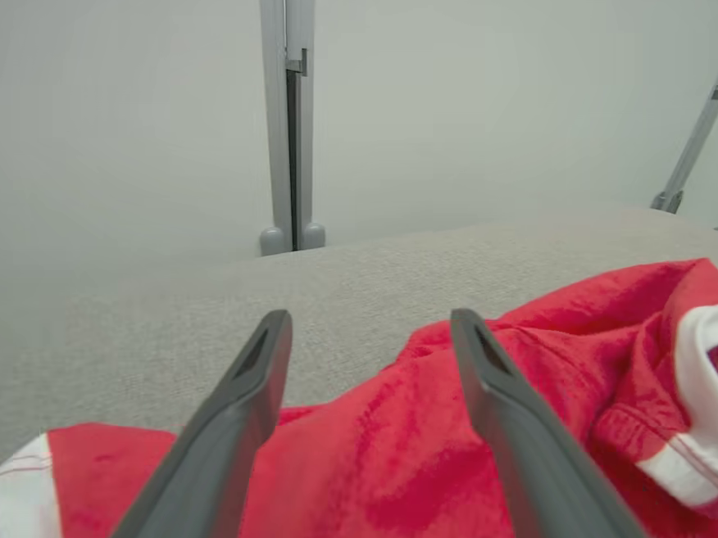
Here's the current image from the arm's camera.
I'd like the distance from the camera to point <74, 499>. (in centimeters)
approx. 13.8 centimetres
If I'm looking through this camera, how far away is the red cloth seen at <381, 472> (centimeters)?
approx. 14.3 centimetres
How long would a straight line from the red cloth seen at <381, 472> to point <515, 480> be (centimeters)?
approx. 8.9 centimetres
